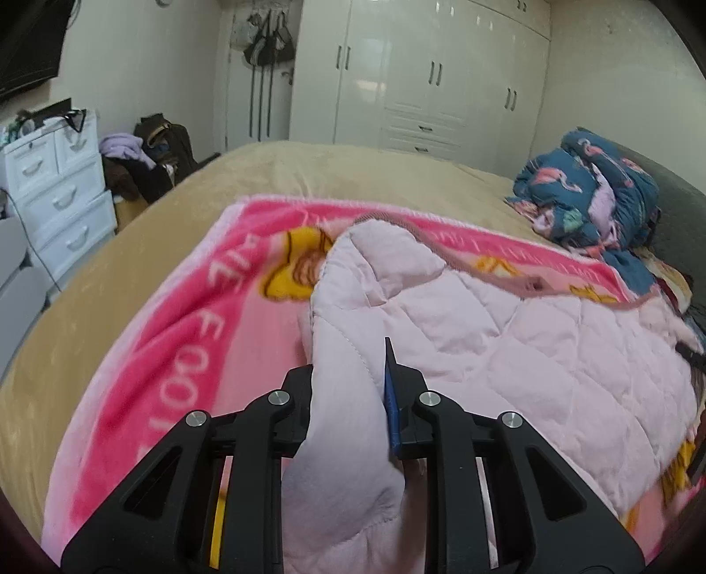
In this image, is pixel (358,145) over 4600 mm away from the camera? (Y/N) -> N.
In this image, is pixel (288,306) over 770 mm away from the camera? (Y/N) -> N.
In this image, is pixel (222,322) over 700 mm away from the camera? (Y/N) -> N.
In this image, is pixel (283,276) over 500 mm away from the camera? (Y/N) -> N.
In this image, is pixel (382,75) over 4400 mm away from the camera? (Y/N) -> N.
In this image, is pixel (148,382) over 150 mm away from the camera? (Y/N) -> Y.
